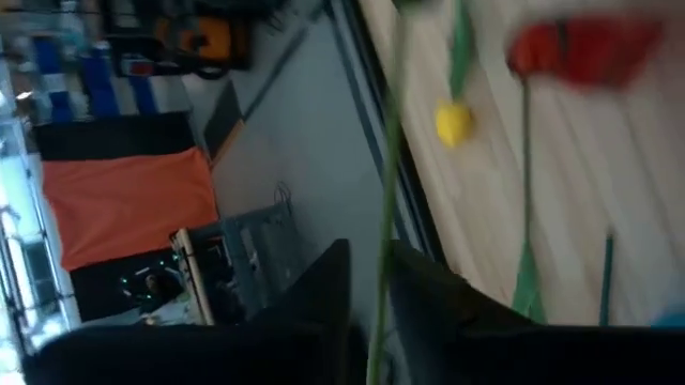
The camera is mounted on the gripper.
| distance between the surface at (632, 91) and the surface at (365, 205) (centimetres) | 167 |
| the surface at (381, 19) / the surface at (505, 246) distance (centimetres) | 31 |
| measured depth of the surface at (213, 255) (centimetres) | 292 |
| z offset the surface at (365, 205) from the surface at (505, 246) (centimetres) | 154 |
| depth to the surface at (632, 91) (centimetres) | 25 |
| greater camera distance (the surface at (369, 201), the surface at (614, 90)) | surface at (369, 201) |
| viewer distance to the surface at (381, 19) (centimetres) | 43 |
